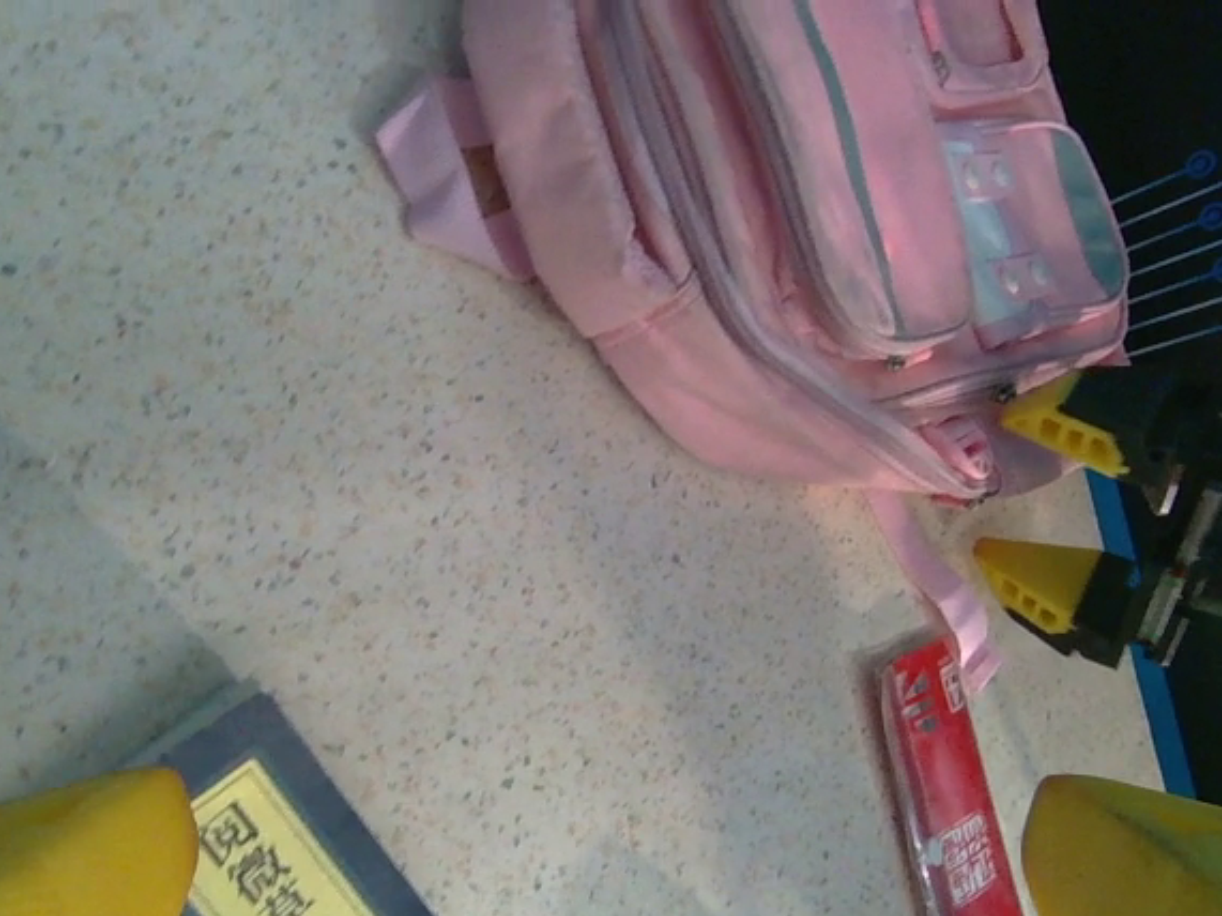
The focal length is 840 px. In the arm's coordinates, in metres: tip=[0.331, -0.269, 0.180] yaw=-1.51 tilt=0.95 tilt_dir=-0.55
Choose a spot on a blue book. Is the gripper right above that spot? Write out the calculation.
Blue book: at (292, 908)
Where the gripper would land: (241, 768)
Gap right in the image ≈ 0.018 m
Gap up in the image ≈ -0.034 m
Image right, in the arm's axes = (cos(yaw), sin(yaw)) = (cos(-1.51), sin(-1.51)) = (0.061, -0.998)
Image up, in the arm's axes = (-sin(yaw), cos(yaw)) = (0.998, 0.061)
Move = gap right · image right + gap up · image up = 0.018 · (0.061, -0.998) + (-0.034) · (0.998, 0.061) = (-0.033, -0.020) m
New position = tip + move = (0.331, -0.269) + (-0.033, -0.020) = (0.298, -0.289) m
Length of the move = √((-0.033)² + (-0.020)²) = 0.039 m
Lined up (within 0.02 m)? 0.039 ≥ 0.02, so no
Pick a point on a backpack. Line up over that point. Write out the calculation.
Backpack: at (805, 238)
Where the gripper would land: (241, 768)
Gap right in the image ≈ 0.172 m
Gap up in the image ≈ 0.191 m
Image right, in the arm's axes = (cos(yaw), sin(yaw)) = (cos(-1.51), sin(-1.51)) = (0.061, -0.998)
Image up, in the arm's axes = (-sin(yaw), cos(yaw)) = (0.998, 0.061)
Move = gap right · image right + gap up · image up = 0.172 · (0.061, -0.998) + 0.191 · (0.998, 0.061) = (0.201, -0.160) m
New position = tip + move = (0.331, -0.269) + (0.201, -0.160) = (0.532, -0.429) m
Length of the move = √(0.201² + (-0.160)²) = 0.257 m
Lined up before the move (within 0.02 m)? 0.257 ≥ 0.02, so no
